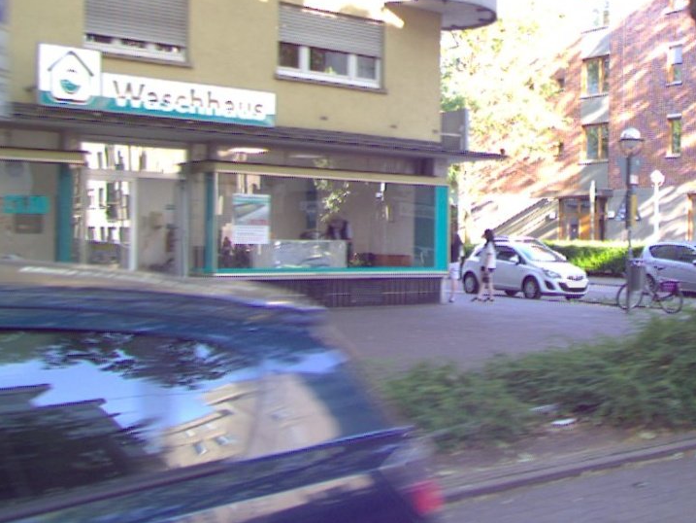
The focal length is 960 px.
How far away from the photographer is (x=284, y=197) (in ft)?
76.6

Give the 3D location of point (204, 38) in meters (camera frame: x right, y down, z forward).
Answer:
(-2.44, -3.70, 16.91)

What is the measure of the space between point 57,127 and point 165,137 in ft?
6.25

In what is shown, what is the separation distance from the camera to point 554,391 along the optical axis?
7499 mm

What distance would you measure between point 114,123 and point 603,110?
105 ft

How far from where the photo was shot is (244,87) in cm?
1639

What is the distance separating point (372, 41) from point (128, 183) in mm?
5859

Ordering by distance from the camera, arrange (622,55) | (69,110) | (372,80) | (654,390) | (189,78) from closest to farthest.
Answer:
(654,390) → (69,110) → (189,78) → (372,80) → (622,55)

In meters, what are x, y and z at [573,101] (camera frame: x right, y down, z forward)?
(10.67, -7.27, 44.61)

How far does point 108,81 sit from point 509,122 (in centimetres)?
2913

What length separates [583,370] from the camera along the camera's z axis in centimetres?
775

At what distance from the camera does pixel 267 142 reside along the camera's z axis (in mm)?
17970

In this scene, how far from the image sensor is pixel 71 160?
15768mm

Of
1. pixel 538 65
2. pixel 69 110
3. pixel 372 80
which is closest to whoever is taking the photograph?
pixel 69 110

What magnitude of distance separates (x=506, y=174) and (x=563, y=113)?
8503 millimetres

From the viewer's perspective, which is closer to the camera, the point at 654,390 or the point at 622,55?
the point at 654,390

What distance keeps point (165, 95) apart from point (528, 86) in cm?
2747

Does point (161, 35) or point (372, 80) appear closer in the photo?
point (161, 35)

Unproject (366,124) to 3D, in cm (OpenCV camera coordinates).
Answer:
(38, -256, 1876)

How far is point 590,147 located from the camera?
44.8 meters

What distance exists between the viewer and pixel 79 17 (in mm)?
15755

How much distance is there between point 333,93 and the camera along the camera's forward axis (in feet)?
60.1
